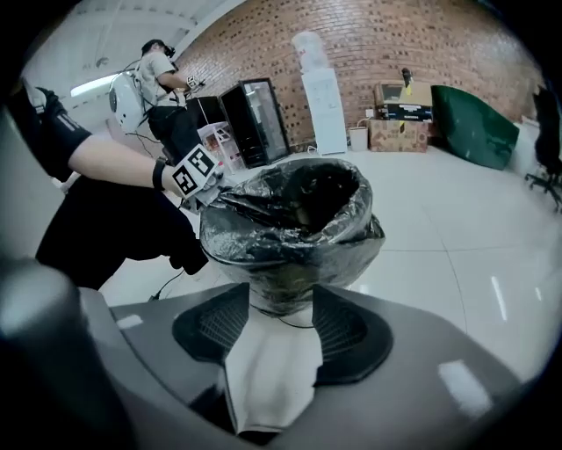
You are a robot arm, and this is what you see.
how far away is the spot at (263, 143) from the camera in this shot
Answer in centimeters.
150.7 centimeters.
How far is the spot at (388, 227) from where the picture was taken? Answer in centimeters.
42.7 centimeters.
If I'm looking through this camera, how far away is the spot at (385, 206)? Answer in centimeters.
51.2 centimeters.
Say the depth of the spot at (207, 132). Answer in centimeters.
153.3 centimeters.
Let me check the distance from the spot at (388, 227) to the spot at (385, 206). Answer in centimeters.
14.3 centimeters.
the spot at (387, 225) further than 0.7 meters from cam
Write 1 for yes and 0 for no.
0
